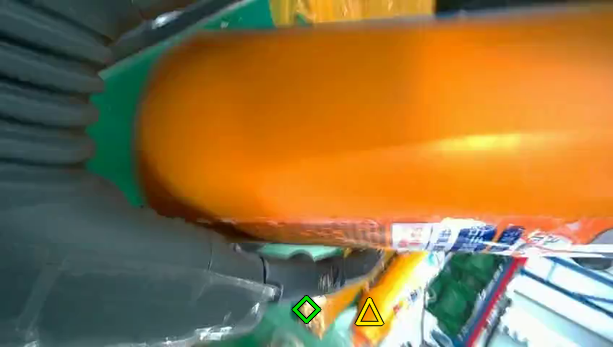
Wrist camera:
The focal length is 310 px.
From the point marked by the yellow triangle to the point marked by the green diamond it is 5.2 inches.
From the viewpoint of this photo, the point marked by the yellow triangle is 20.0 inches away.
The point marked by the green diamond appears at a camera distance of 17.1 inches.
